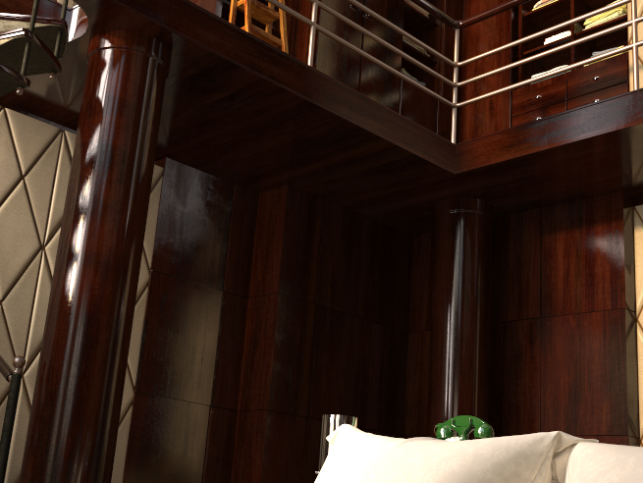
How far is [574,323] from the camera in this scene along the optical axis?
14.7 feet

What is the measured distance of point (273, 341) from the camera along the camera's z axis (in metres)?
4.47

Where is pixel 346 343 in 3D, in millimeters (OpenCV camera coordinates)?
(134, 565, 4844)

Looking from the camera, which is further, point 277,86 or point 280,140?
point 280,140

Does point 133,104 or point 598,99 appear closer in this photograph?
point 133,104

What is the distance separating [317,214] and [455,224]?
749mm

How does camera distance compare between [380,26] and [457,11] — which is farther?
[457,11]

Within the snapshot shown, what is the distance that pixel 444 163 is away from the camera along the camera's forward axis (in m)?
4.40

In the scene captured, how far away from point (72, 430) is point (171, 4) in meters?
1.63

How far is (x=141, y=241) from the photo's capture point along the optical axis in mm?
3201

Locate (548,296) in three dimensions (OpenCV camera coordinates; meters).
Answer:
(1.18, 0.29, 4.63)

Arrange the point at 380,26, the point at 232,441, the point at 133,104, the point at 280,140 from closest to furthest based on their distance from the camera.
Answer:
1. the point at 133,104
2. the point at 280,140
3. the point at 232,441
4. the point at 380,26

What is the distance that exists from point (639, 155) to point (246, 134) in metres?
1.81

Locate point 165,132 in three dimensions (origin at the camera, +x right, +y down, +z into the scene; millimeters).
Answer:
(-755, -529, 4177)

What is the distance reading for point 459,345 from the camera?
14.8 ft

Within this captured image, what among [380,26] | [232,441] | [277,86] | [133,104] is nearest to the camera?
[133,104]

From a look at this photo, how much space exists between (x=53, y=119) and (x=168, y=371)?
135 centimetres

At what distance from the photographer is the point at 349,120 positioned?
155 inches

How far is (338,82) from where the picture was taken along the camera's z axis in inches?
154

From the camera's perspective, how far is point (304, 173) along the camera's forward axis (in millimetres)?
4563

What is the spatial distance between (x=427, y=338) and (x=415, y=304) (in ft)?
0.78

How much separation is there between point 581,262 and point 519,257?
37cm

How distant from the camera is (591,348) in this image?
4375 millimetres
